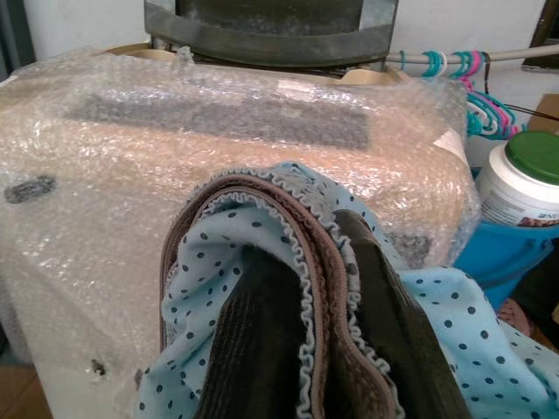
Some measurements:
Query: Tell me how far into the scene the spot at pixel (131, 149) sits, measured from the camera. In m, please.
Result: 0.309 metres
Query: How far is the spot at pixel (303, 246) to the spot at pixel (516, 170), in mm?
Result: 509 millimetres
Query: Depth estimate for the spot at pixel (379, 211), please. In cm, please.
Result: 29.7 centimetres
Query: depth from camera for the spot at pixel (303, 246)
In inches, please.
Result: 2.4 inches
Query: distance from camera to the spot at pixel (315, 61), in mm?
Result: 585 millimetres
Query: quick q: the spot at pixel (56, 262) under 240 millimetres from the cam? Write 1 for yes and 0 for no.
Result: 0
